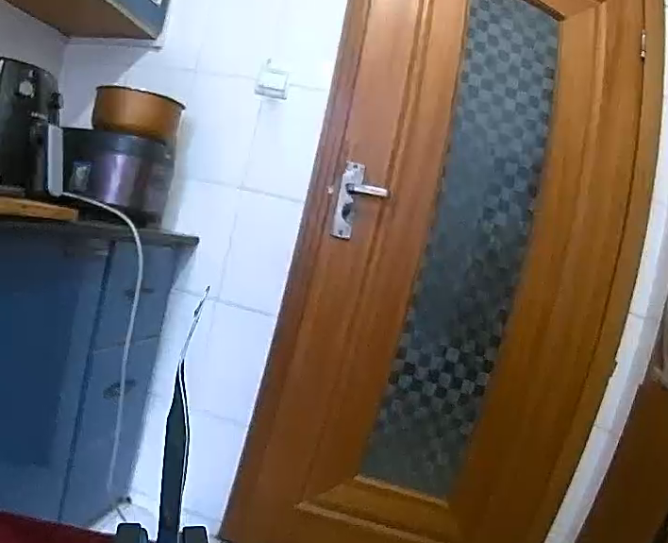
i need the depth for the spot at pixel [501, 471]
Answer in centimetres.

138.9

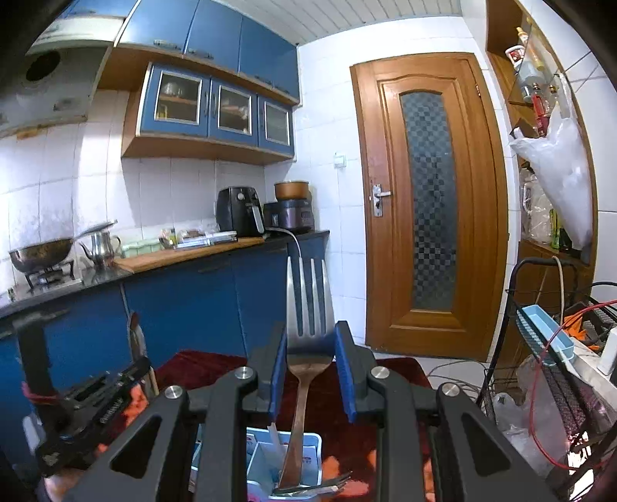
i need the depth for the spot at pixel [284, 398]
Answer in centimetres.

36.6

